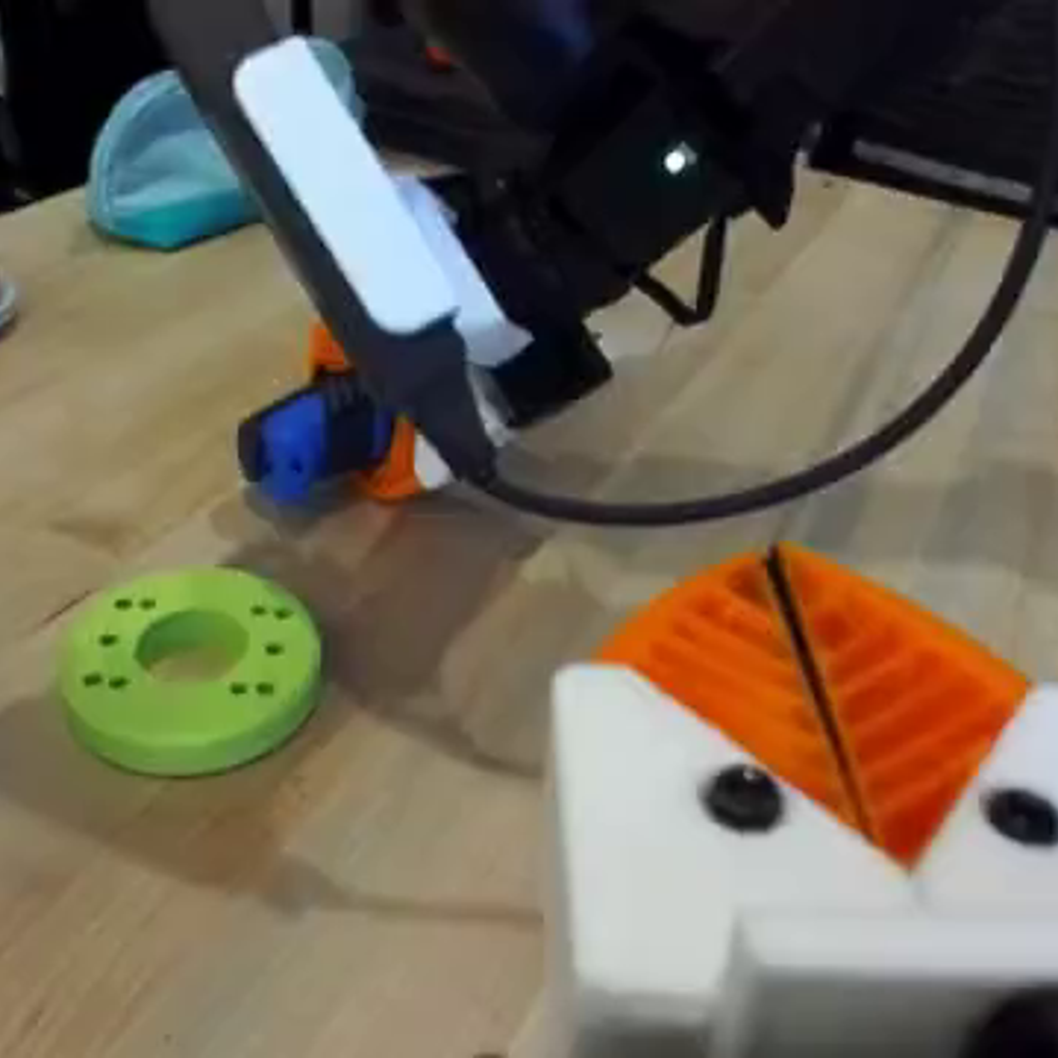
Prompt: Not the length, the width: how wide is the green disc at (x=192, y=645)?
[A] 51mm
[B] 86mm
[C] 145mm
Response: [B]

